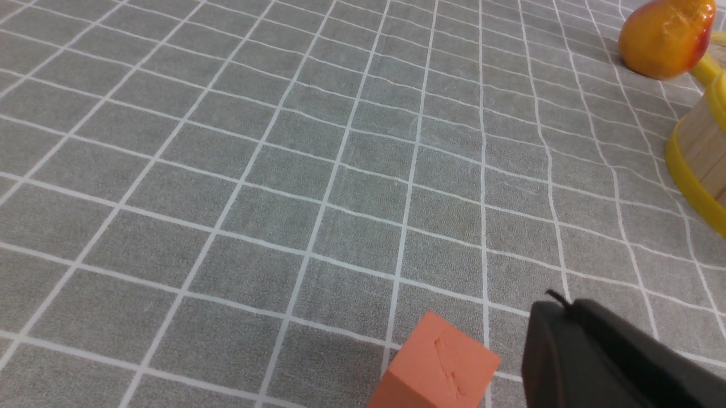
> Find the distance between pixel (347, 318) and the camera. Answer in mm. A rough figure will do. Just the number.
242
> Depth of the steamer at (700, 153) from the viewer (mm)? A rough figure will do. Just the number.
376
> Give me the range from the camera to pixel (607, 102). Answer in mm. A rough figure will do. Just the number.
469
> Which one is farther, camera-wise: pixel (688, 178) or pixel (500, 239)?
pixel (688, 178)
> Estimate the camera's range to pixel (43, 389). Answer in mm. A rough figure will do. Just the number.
185
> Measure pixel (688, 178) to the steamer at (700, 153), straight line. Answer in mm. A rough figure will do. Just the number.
20
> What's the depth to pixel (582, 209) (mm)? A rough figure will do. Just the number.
352
